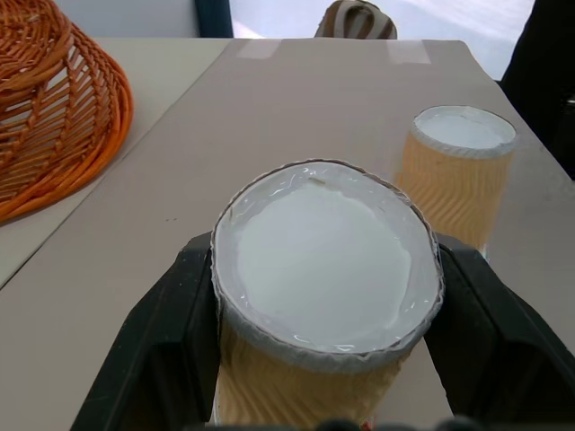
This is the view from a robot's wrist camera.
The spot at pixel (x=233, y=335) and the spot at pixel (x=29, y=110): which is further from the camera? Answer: spot at pixel (x=29, y=110)
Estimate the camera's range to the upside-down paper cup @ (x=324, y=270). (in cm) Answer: 7.5
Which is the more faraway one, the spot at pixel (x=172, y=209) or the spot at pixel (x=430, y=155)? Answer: spot at pixel (x=172, y=209)
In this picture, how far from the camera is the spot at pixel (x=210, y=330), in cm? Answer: 7.1
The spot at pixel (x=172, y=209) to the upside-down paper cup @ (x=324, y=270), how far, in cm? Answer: 20.8
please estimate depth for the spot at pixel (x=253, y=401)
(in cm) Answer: 7.9
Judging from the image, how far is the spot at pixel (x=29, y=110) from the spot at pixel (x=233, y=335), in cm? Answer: 26.5
